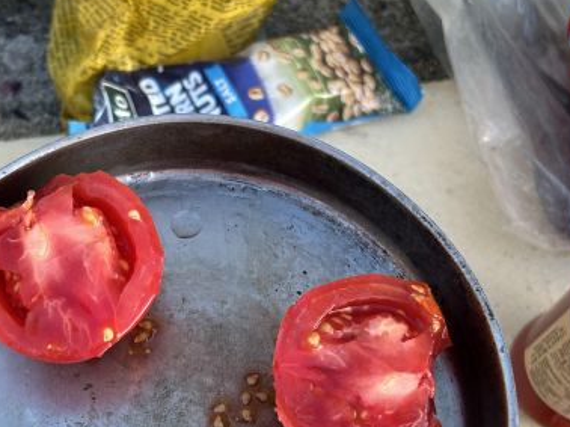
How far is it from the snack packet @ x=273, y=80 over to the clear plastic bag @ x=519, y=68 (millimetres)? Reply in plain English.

The actual distance between the snack packet @ x=273, y=80 and the clear plastic bag @ x=519, y=68 is close to 108 mm.

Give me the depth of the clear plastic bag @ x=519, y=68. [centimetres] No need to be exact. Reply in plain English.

The camera sees the clear plastic bag @ x=519, y=68 at a depth of 58 cm.

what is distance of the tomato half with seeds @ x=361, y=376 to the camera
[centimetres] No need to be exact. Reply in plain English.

The estimated depth of the tomato half with seeds @ x=361, y=376 from the camera is 41 cm.

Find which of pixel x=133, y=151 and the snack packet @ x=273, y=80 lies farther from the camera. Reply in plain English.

Of the two, pixel x=133, y=151 and the snack packet @ x=273, y=80, the farther is the snack packet @ x=273, y=80.

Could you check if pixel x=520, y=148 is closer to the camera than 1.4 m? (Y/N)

Y

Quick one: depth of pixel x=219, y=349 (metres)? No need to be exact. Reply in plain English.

In this image, the depth of pixel x=219, y=349 is roughly 0.44 m.

